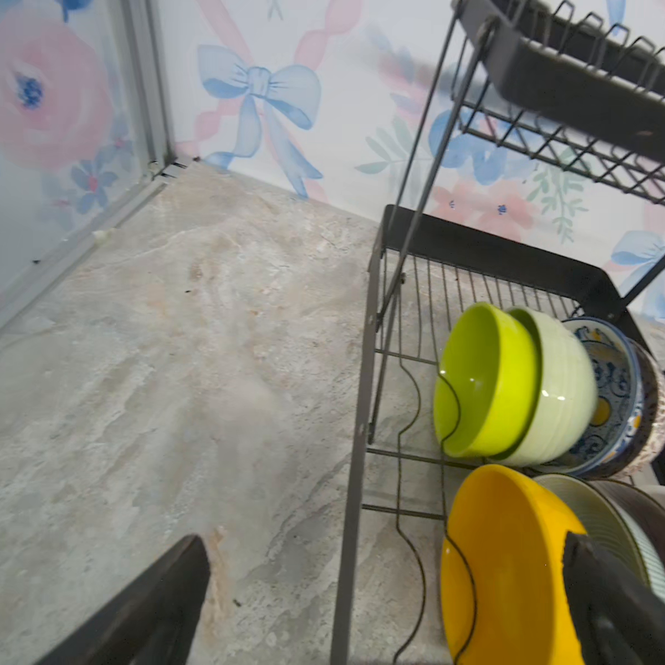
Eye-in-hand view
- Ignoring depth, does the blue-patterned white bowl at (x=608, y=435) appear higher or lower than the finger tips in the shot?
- The blue-patterned white bowl at (x=608, y=435) is higher in the shot.
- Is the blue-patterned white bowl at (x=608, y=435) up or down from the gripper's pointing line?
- It's down.
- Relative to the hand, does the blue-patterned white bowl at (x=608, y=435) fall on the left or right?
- Easy: right.
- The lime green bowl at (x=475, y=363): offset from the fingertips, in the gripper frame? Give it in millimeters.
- Move 72 millimetres to the right, 68 millimetres down and 202 millimetres forward.
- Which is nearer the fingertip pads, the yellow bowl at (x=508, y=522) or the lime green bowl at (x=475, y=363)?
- The answer is the yellow bowl.
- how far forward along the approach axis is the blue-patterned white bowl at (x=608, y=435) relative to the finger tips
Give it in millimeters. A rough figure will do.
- Roughly 131 millimetres ahead of the tips.
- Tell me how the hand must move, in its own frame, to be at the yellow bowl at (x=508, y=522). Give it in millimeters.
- Measured from the fingertips in the gripper frame, the yellow bowl at (x=508, y=522) lies 66 millimetres to the right, 89 millimetres down and 77 millimetres forward.
